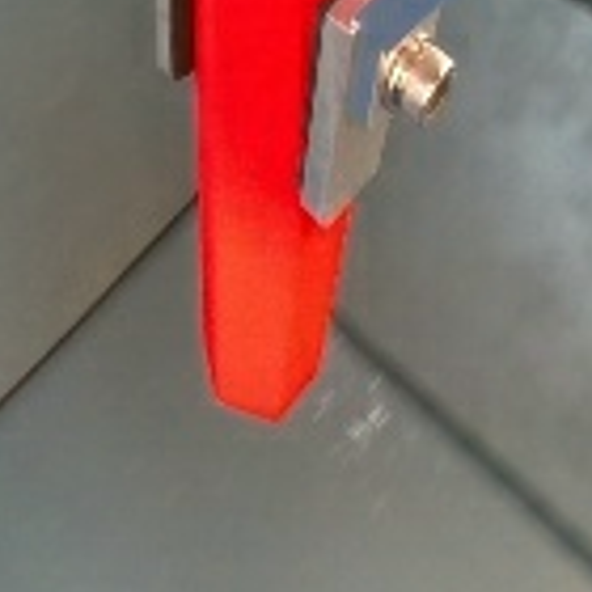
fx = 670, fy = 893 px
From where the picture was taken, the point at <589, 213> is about 16 in away.
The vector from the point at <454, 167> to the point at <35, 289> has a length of 11 in.
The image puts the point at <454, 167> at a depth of 17 in.
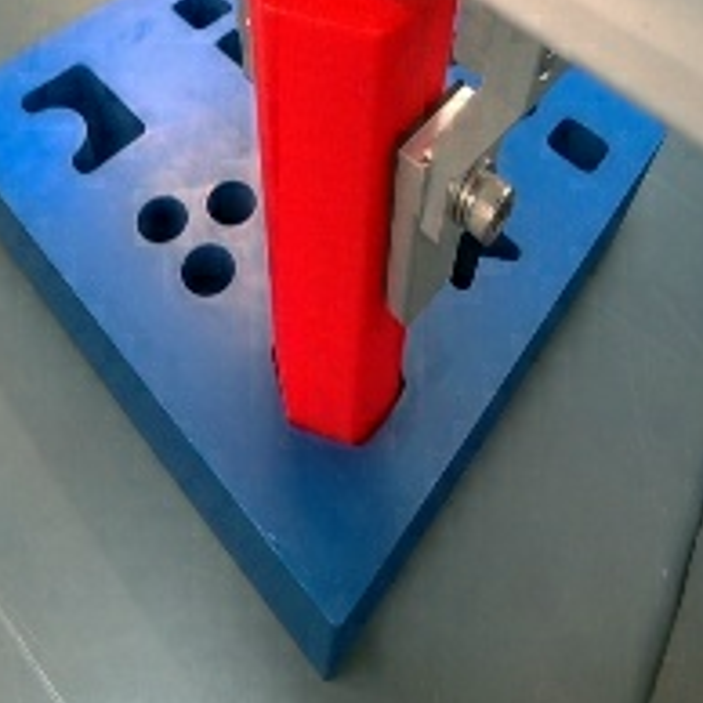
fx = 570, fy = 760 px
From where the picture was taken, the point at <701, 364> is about 10 in away.
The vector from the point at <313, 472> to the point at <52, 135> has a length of 6 in.
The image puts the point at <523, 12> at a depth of 3 in.
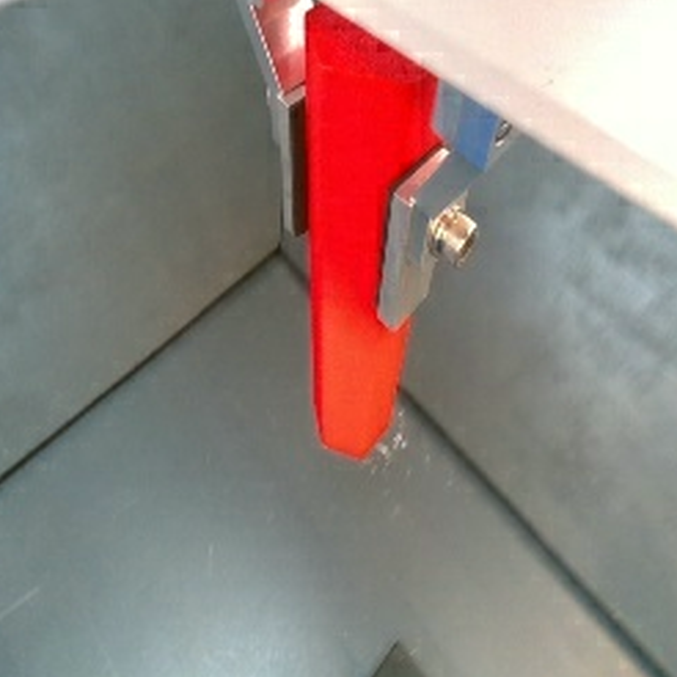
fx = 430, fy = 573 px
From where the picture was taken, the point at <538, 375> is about 12 in away.
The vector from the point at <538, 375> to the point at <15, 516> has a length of 15 in.
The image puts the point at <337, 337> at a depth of 7 in.
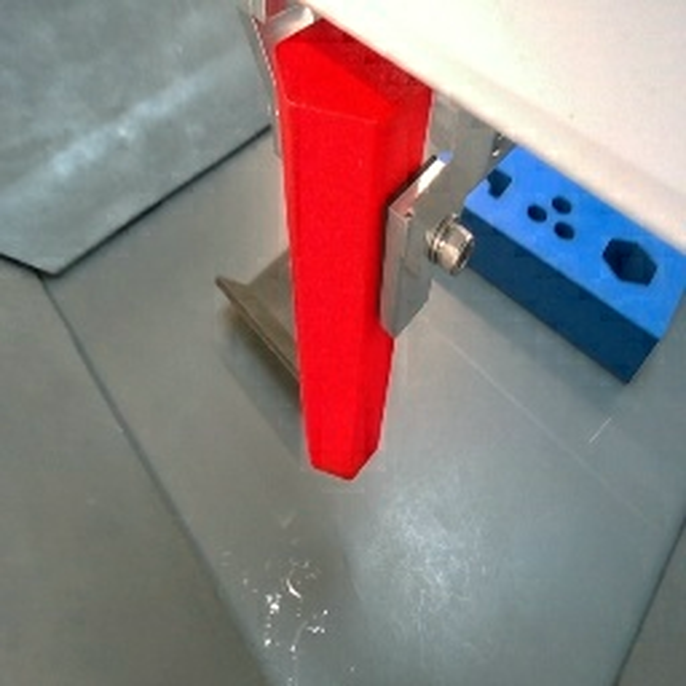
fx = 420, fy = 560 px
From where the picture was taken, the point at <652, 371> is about 14 in away.
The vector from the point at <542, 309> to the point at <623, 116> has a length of 14 in.
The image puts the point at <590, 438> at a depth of 13 in.
